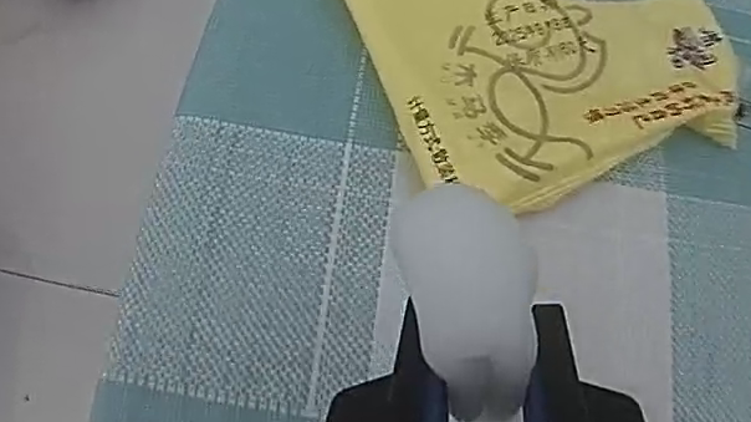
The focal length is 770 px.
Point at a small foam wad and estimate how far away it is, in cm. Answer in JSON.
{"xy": [469, 286], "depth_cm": 9.7}
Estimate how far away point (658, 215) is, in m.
0.205
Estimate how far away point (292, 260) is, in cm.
17.9
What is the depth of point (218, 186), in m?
0.184
